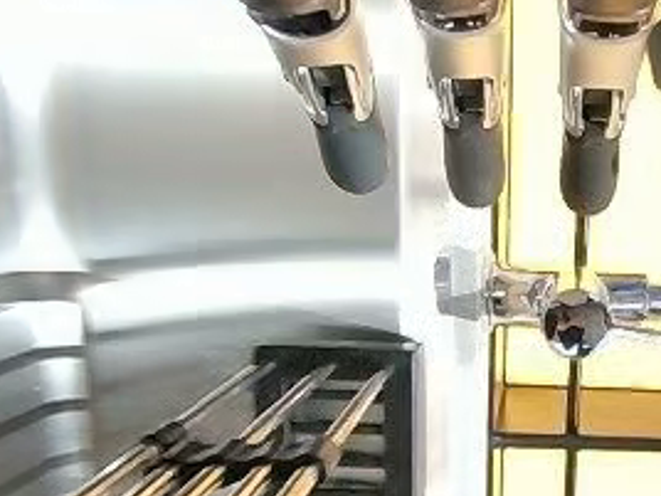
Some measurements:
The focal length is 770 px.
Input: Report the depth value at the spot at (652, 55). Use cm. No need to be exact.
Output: 7 cm, roughly.
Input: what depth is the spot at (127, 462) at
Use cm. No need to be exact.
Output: Maybe 30 cm.
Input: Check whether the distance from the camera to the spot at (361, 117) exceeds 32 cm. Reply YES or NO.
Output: NO
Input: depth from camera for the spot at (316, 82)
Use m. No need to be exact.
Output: Estimated at 0.16 m.
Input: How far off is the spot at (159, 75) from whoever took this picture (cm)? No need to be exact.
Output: I'd say 49 cm.
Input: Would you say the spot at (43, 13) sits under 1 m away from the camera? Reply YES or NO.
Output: YES
